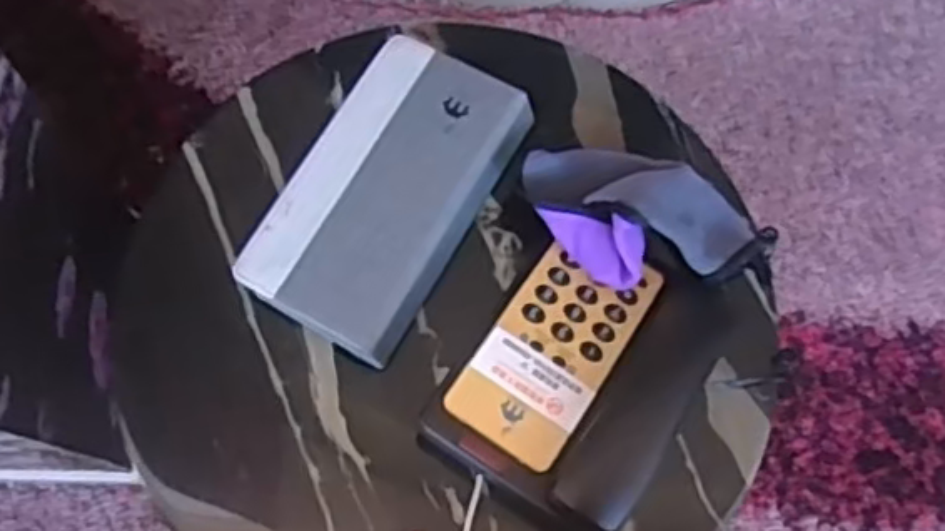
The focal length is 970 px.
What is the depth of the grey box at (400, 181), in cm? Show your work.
Edge pixels: (465, 62), (302, 325)
True span: about 23.0 cm
Span in pixels = sqrt((465 - 302)^2 + (325 - 62)^2) = 309 px
Depth = focal length * true span / span in pixels = 970 * 23.0 / 309 = 72.2 cm
